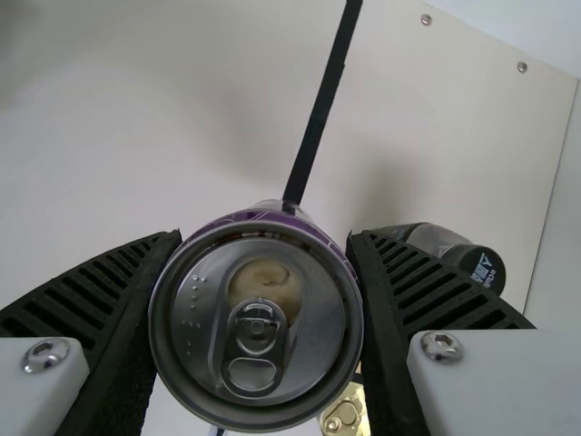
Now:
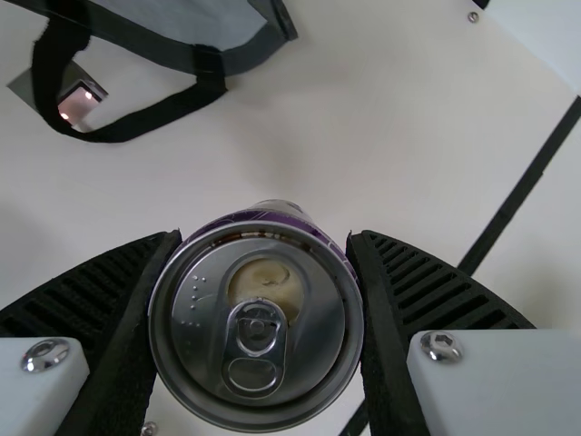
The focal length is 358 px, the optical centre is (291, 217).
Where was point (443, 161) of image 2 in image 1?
[234, 90]
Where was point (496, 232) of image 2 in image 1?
[313, 142]
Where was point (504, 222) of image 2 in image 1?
[318, 128]
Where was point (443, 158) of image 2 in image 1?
[233, 87]
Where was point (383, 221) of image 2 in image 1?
[191, 175]
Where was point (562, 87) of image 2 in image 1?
out of view
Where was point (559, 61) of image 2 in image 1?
out of view
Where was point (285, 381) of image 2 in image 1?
moved
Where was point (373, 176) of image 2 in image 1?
[164, 134]
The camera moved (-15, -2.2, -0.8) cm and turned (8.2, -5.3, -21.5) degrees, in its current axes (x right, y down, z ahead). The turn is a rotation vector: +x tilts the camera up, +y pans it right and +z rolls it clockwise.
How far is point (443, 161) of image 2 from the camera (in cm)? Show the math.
In image 1: (234, 90)
Lens distortion: small
Without the rotation = (234, 90) rotated by (-8.2, 5.3, 21.5) degrees = (307, 139)
Disparity in x = 307 - 443 = -136 px
Pixels from centre = 307 - 291 = 16 px
Depth = (focal length * move right - pixels from centre * move ahead) / disparity = (358 * (-15) - 16 * (-0.8)) / (-136) = (-5370 - (-12.8)) / (-136) = -5357.2 / (-136) = 39.4 cm
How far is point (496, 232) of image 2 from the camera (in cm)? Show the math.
In image 1: (313, 142)
Lens distortion: small
Without the rotation = (313, 142) rotated by (-8.2, 5.3, 21.5) degrees = (362, 212)
Disparity in x = 362 - 496 = -134 px
Pixels from centre = 362 - 291 = 71 px
Depth = (focal length * move right - pixels from centre * move ahead) / disparity = (358 * (-15) - 71 * (-0.8)) / (-134) = (-5370 - (-56.8)) / (-134) = -5313.2 / (-134) = 39.7 cm
